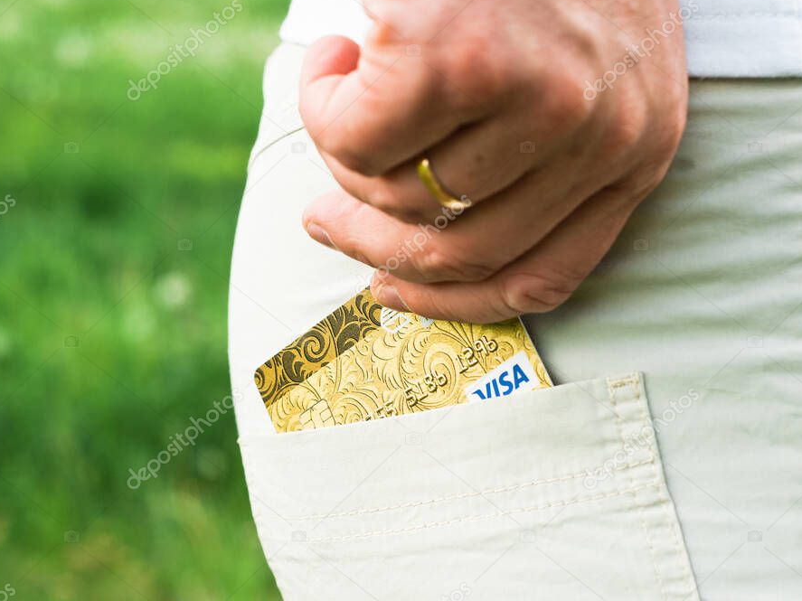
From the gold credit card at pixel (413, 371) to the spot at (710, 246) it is 9.9 cm.
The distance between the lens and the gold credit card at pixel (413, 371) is 45.5 cm.
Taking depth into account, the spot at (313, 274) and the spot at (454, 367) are 5.6 cm apart.
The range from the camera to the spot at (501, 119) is 37.0 cm.
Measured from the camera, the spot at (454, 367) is 45.0 cm away.
